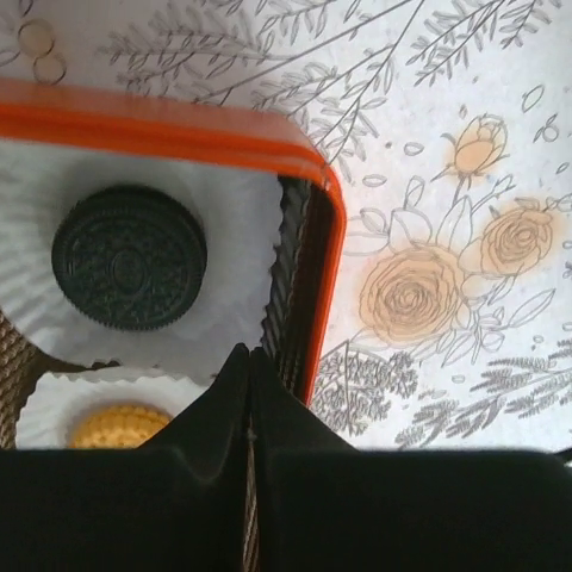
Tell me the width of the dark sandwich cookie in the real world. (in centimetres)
4.6 cm
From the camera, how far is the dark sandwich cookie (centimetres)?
15.8 cm
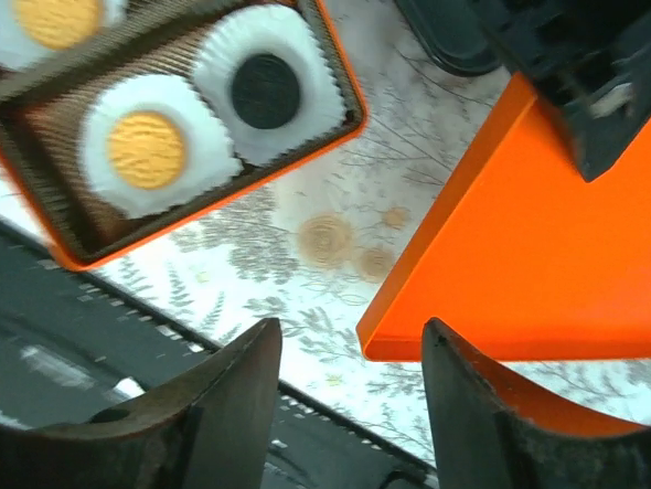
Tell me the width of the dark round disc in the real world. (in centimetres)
4.5 cm
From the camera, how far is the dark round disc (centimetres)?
30.9 cm
